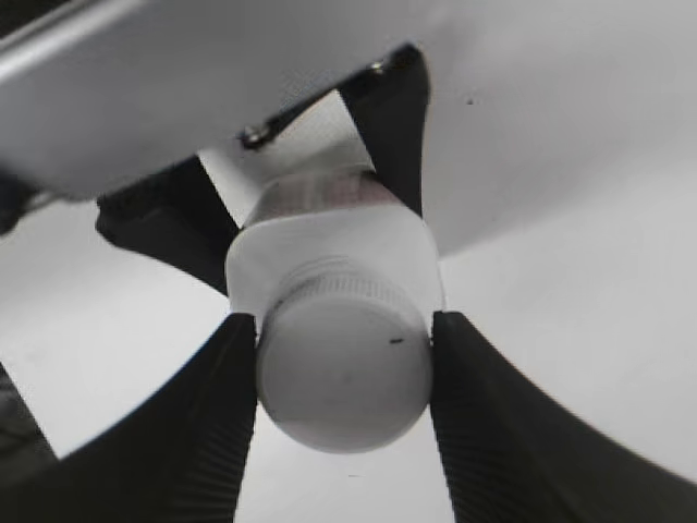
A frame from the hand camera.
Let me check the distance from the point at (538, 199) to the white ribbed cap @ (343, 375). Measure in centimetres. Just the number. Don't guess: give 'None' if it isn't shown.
14.5

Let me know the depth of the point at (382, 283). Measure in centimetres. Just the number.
11.4

